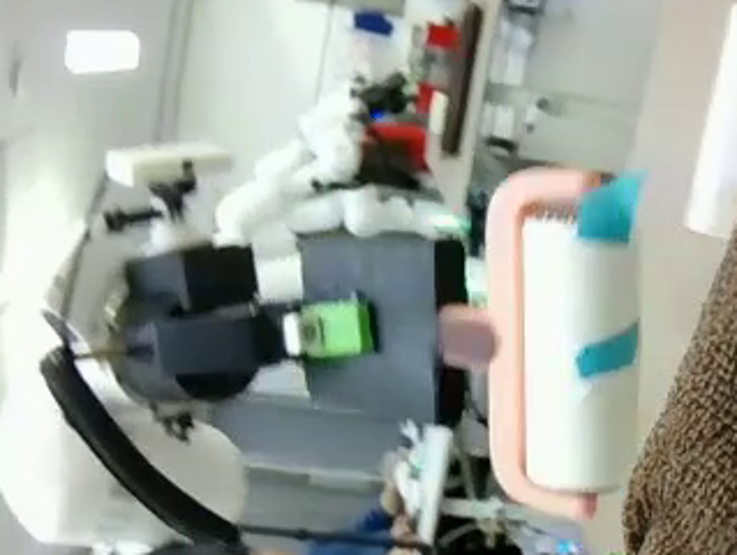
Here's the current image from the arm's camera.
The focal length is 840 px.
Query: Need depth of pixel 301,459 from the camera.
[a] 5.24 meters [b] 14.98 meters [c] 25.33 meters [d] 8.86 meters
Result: a
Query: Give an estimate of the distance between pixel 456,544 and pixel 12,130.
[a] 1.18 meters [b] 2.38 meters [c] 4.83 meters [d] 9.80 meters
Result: b
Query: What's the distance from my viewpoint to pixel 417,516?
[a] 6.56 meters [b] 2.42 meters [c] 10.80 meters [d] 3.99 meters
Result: b
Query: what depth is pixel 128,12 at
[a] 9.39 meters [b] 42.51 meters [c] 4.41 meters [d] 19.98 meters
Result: c
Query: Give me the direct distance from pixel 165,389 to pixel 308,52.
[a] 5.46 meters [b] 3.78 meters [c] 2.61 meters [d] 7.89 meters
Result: a
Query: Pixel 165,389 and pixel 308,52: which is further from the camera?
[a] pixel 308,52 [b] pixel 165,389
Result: a
